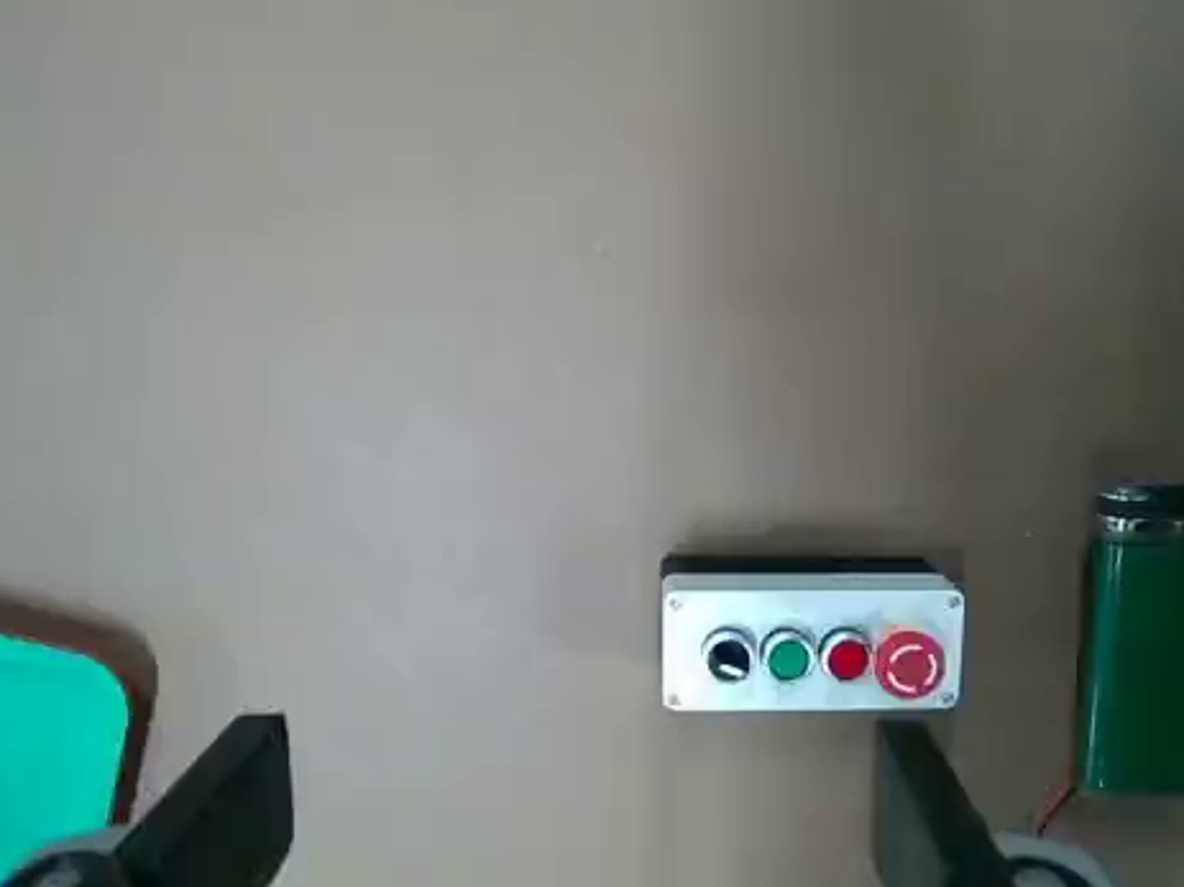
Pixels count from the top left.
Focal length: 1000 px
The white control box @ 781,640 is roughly 77 millimetres across.
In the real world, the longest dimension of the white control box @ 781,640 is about 169 millimetres.
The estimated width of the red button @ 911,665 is 37 millimetres.
